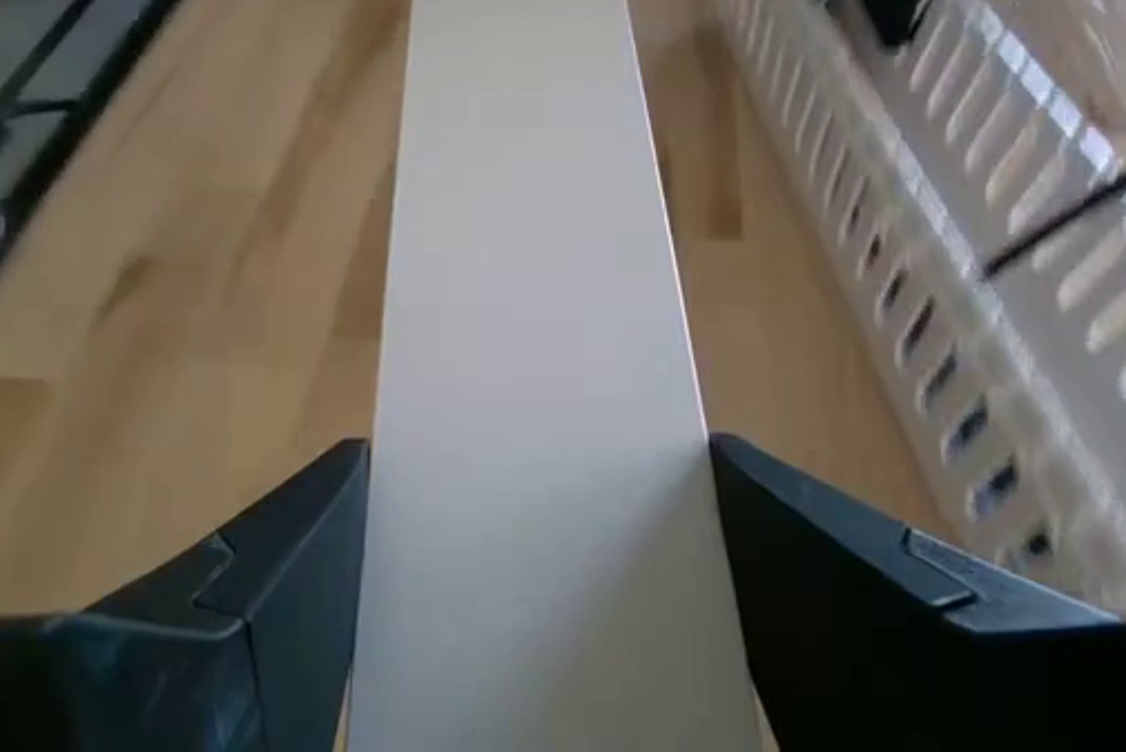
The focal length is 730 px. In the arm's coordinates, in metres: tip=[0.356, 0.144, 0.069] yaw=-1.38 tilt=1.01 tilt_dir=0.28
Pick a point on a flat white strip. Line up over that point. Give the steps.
Flat white strip: pixel (534, 284)
Where the gripper would land: (547, 475)
Offset right in the image ≈ 0.000 m
Offset up in the image ≈ 0.026 m
Image right, in the arm's axes = (cos(yaw), sin(yaw)) = (cos(-1.38), sin(-1.38)) = (0.190, -0.982)
Image up, in the arm's axes = (-sin(yaw), cos(yaw)) = (0.982, 0.190)
Move = offset right × image right + offset up × image up = 0.000 × (0.190, -0.982) + 0.026 × (0.982, 0.190) = (0.026, 0.005) m
New position = tip + move = (0.356, 0.144) + (0.026, 0.005) = (0.382, 0.149) m
Distance to move = √(0.026² + 0.005²) = 0.026 m
Lined up already (within 0.02 m)? 0.026 ≥ 0.02, so no
